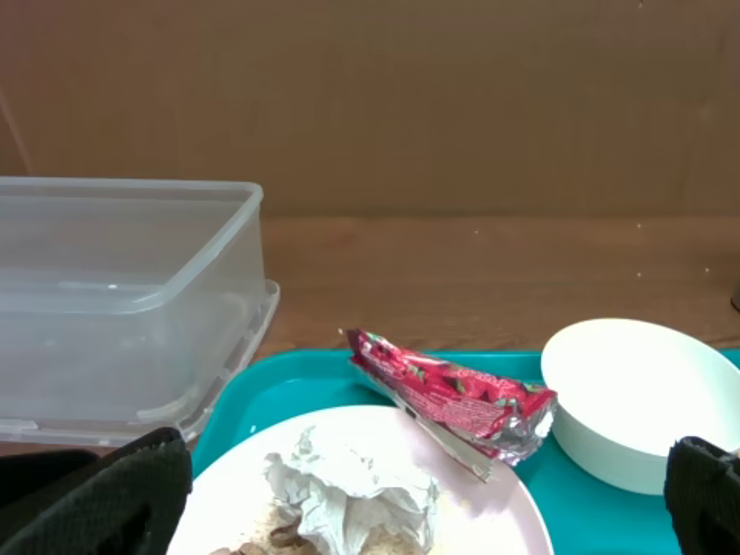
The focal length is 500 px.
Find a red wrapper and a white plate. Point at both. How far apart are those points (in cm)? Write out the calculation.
Red wrapper: at (495, 410), depth ≈ 25.7 cm
White plate: at (492, 523), depth ≈ 25.2 cm
Difference in the image plane ≈ 5.6 cm
Depth difference = 25.7 - 25.2 = 0.5 cm
Straight-line distance = √(difference in the image plane² + depth difference²) = √(5.6² + 0.5²) = 5.6 cm
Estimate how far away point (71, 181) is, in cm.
41.1
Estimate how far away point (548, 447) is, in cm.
30.3
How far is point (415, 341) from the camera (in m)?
0.399
